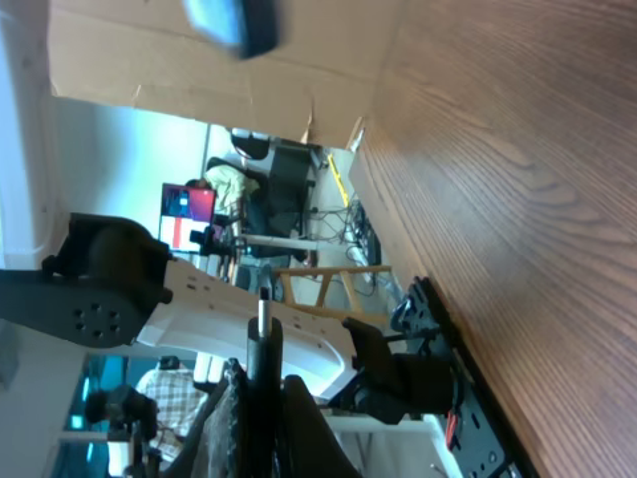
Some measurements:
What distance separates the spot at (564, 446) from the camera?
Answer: 37.9cm.
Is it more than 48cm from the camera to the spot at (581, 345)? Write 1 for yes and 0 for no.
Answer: 0
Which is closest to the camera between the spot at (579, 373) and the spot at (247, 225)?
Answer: The spot at (579, 373).
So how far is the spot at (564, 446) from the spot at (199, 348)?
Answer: 31.5cm.
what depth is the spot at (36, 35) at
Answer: 21.7cm.
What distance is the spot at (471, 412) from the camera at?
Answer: 45.5cm.
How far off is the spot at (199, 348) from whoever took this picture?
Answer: 35.1cm.
